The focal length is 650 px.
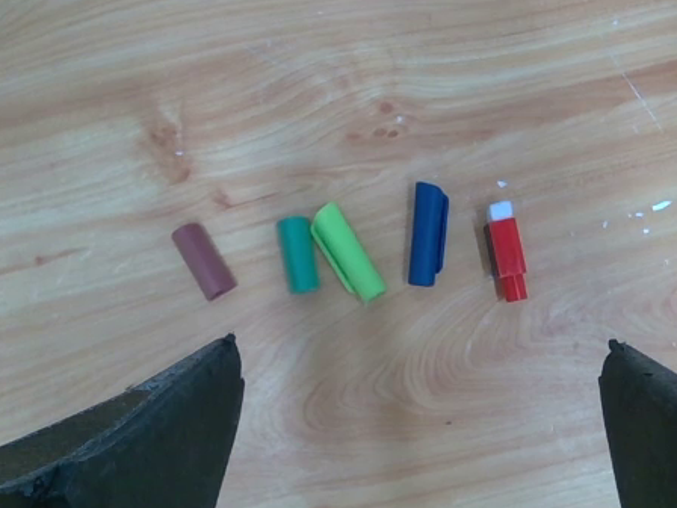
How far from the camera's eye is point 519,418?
26.2 centimetres

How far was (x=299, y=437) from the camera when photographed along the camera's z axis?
267 millimetres

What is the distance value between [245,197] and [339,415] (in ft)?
0.320

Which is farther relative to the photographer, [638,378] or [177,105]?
[177,105]

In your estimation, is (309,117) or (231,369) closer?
(231,369)

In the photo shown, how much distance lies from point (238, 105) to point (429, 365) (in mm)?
135

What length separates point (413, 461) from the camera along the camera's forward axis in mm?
263

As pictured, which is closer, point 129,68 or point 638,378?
point 638,378

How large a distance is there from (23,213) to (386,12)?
0.171 m

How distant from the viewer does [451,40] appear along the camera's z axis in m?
0.280

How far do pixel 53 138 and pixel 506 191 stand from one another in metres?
0.188

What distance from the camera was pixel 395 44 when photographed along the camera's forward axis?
28.2 centimetres

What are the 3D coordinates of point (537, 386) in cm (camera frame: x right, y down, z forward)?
(8.3, 5.5, 26.2)

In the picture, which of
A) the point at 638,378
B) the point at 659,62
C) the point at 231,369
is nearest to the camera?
the point at 638,378

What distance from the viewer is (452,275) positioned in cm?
27.0

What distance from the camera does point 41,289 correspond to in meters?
0.280

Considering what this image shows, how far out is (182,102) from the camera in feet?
0.935

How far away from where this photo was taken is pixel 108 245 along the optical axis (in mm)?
280

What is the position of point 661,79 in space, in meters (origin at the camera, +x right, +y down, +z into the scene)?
(0.141, -0.077, 0.273)

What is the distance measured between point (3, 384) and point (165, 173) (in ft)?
0.347

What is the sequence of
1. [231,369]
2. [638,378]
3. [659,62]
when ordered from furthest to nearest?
1. [659,62]
2. [231,369]
3. [638,378]

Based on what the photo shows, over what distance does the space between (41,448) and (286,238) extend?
18.0 cm

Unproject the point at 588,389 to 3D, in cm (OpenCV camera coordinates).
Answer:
(10.5, 5.7, 26.1)
